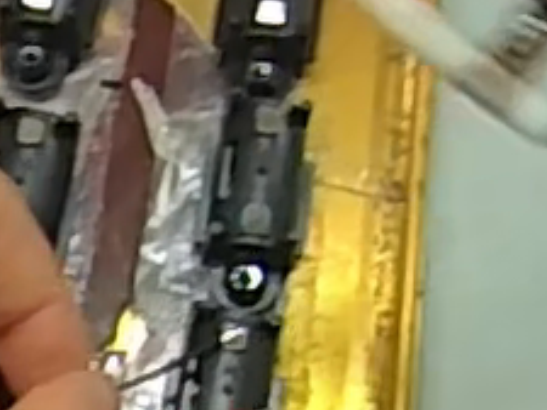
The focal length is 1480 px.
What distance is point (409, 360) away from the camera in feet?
0.82

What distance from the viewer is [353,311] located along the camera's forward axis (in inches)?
9.67

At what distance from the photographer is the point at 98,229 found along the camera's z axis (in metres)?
0.24

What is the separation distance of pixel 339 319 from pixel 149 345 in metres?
0.03

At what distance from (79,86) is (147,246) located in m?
0.03

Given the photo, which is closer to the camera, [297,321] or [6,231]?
[6,231]

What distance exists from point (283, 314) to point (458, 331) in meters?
0.03

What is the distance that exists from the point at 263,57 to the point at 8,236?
0.07 metres

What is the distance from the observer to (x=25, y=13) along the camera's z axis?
0.25 meters

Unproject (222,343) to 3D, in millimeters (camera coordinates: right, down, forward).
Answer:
(-8, 21, 228)

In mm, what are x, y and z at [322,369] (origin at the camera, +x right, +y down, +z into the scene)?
(8, 27, 242)

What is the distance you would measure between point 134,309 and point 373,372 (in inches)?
1.59

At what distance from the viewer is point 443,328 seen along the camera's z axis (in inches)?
10.27

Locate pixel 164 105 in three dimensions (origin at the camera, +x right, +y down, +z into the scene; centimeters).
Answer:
(-1.9, -1.7, 25.5)

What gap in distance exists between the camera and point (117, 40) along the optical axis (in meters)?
0.26

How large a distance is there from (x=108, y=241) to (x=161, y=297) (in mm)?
13

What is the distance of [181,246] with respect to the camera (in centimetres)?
24.5

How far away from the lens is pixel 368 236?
0.25 metres

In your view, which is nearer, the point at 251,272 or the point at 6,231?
the point at 6,231

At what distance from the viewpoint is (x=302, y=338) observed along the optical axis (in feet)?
0.80

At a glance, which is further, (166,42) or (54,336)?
(166,42)
